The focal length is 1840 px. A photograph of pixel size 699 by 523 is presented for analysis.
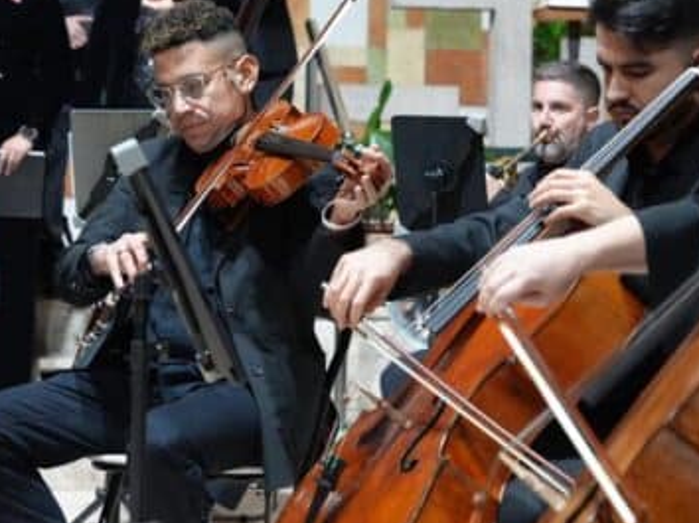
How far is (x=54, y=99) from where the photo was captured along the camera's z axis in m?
4.96

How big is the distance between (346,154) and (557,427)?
26.2 inches

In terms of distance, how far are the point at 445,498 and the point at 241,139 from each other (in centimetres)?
103

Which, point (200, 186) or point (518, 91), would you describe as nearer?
point (200, 186)

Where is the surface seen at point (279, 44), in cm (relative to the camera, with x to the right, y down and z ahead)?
(-21, -66, 556)

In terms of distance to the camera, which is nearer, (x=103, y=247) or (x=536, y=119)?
(x=103, y=247)

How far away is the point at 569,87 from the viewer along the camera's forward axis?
4.28 m

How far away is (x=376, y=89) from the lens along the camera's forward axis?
280 inches

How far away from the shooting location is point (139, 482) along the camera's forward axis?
2.62 metres

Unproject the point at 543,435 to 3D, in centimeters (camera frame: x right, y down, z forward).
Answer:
(26, 23, 245)

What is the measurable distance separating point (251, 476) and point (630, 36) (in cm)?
118

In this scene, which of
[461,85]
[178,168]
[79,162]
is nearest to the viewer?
[178,168]

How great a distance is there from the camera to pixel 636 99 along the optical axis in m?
2.46

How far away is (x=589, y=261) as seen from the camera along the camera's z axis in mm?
2011

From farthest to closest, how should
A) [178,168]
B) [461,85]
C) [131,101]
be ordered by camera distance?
[461,85] > [131,101] > [178,168]

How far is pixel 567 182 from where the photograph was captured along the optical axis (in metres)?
2.21

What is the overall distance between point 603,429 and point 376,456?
0.30 meters

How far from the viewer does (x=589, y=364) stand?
2.29m

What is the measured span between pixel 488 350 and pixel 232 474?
100 centimetres

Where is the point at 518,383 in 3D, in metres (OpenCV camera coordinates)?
(0.21, 0.15, 2.31)

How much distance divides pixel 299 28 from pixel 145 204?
15.4 feet

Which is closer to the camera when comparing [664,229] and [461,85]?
[664,229]

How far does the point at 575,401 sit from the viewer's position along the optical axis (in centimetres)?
224
